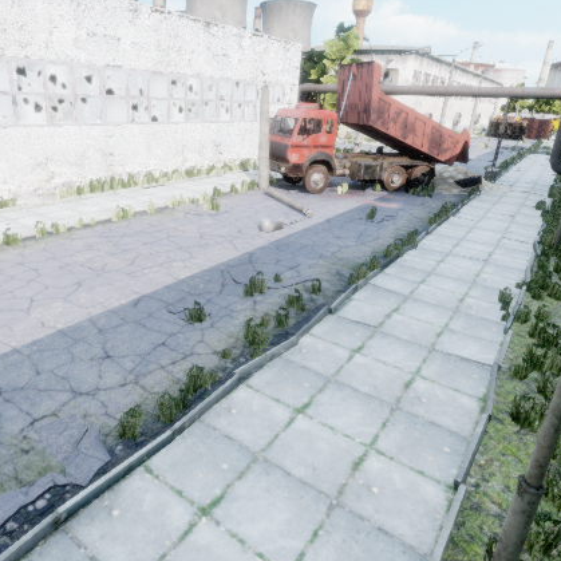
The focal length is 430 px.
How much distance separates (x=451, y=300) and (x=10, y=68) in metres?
16.5

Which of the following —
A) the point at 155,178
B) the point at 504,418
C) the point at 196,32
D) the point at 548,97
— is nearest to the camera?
the point at 504,418

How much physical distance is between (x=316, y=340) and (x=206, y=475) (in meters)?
3.53

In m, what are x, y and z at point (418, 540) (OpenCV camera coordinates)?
(1.34, 2.57, 4.64)

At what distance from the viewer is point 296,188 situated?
2143cm

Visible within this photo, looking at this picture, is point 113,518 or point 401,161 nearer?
point 113,518

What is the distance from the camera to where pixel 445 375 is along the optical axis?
7387mm

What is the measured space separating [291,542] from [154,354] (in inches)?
146

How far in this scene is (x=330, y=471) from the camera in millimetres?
5285

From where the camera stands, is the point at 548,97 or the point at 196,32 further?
the point at 548,97

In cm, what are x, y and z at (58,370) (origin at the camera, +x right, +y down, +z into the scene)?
(-346, 138, 642)

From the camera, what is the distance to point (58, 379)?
6.22 meters

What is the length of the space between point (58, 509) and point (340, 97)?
2139 centimetres

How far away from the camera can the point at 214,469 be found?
510cm

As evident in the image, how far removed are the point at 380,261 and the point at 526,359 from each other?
4784mm

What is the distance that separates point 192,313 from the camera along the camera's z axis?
8.08m

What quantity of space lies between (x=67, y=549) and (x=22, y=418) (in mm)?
2099

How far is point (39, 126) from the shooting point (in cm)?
1574

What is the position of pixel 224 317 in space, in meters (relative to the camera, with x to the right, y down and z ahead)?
(-1.14, 0.72, 8.44)

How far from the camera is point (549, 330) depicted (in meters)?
8.76

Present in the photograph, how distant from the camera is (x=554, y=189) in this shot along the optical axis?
81.3ft

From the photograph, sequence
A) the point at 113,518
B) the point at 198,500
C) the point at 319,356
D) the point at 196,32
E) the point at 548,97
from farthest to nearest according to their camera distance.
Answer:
1. the point at 548,97
2. the point at 196,32
3. the point at 319,356
4. the point at 198,500
5. the point at 113,518

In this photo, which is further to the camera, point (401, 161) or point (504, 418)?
point (401, 161)
